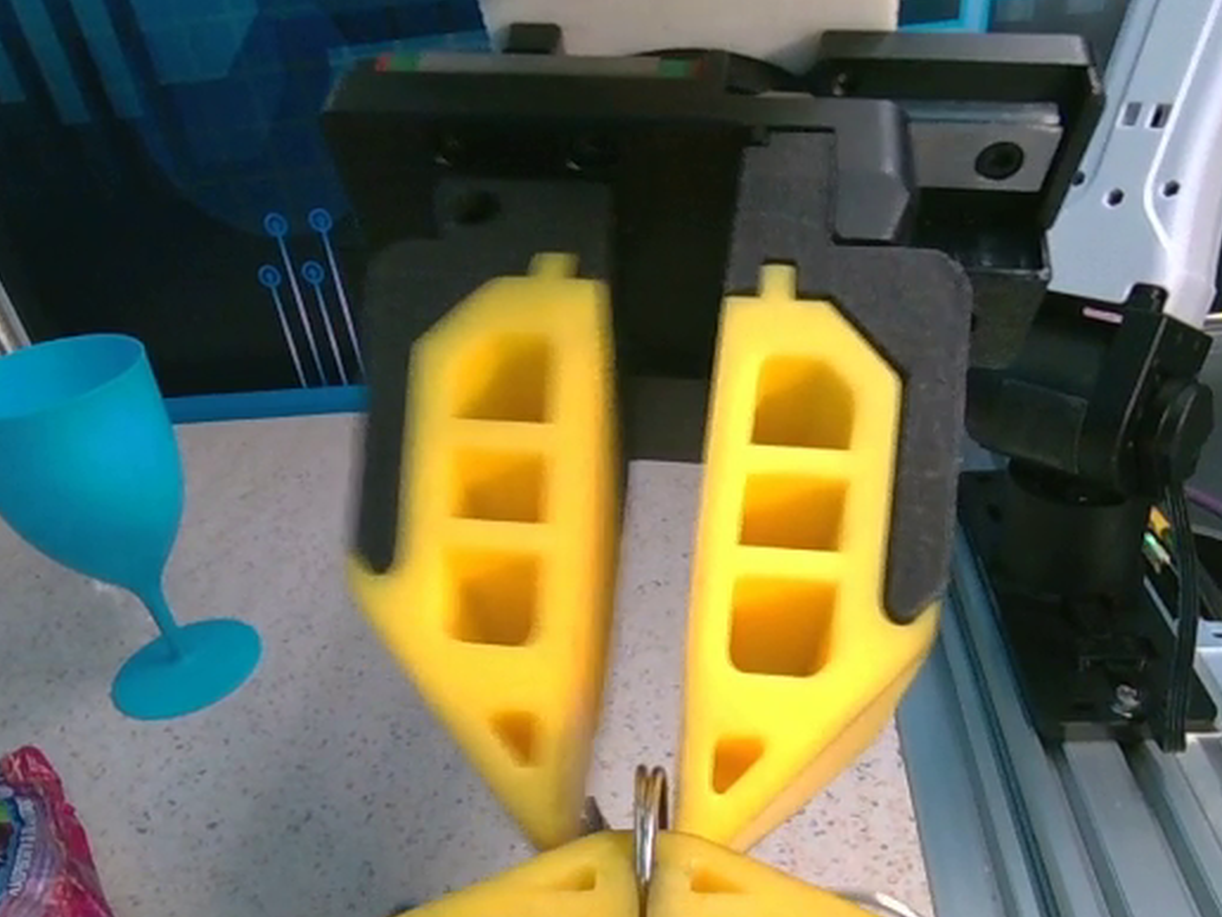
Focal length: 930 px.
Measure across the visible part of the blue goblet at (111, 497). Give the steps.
True size ≈ 18.3 cm
Opposite edges: (17, 351), (234, 687)
Apparent size = sqrt((234 - 17)^2 + (687 - 351)^2) = 400 px
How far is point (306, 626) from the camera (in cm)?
49.3
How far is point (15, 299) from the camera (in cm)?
76.2
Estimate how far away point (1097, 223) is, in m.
0.343
